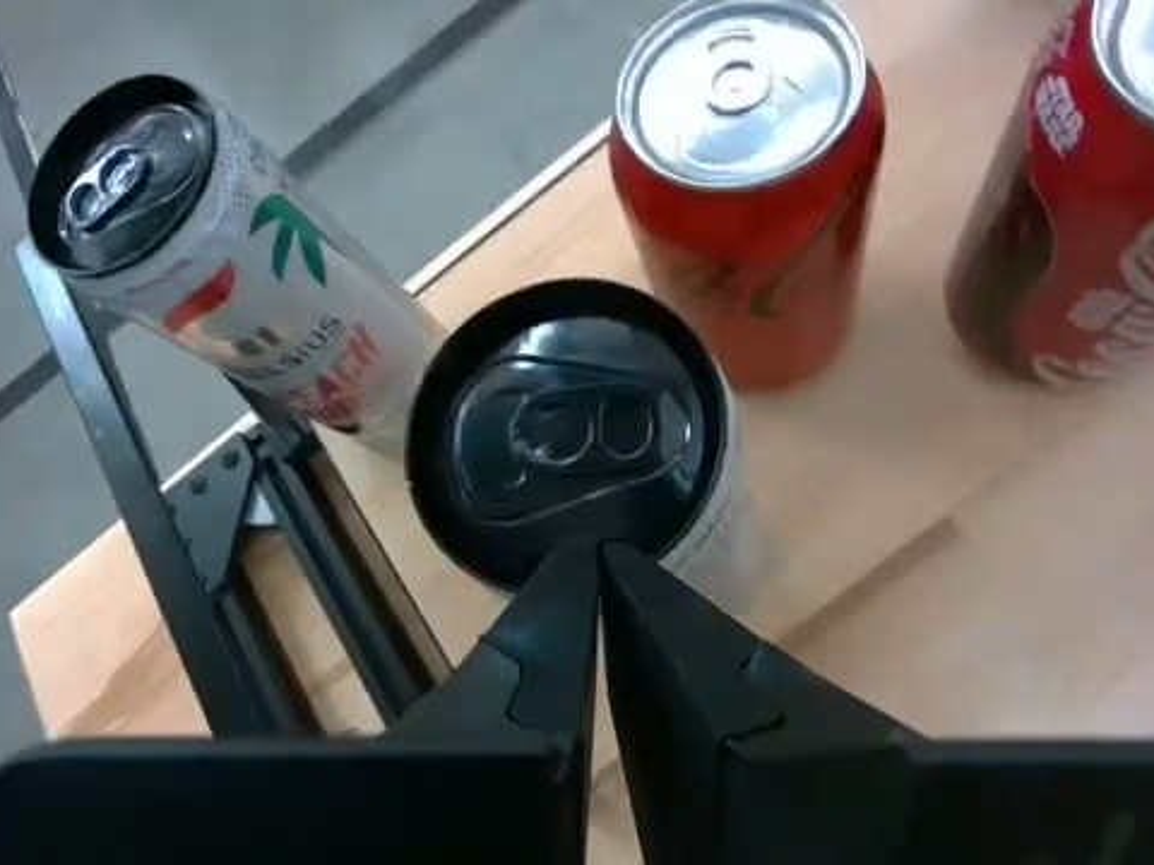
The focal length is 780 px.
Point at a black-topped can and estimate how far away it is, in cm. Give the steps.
Location: (575, 416)
Opposite edges: (409, 420), (737, 452)
Size in pixels = √((737 − 409)² + (452 − 420)²) = 330 px
True size ≈ 5.6 cm
Distance from the camera = focal length × true size ÷ size in pixels = 780 × 5.6 ÷ 330 = 13.2 cm
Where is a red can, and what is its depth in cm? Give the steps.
Location: (746, 135)
Opposite edges: (619, 194), (871, 194)
Size in pixels = 871 − 619 = 252 px
True size ≈ 5.8 cm
Distance from the camera = focal length × true size ÷ size in pixels = 780 × 5.8 ÷ 252 = 18.0 cm
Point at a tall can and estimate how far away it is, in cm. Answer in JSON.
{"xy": [186, 239], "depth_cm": 17.1}
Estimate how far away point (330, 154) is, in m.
1.595
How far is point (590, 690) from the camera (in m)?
0.067
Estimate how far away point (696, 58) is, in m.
0.177
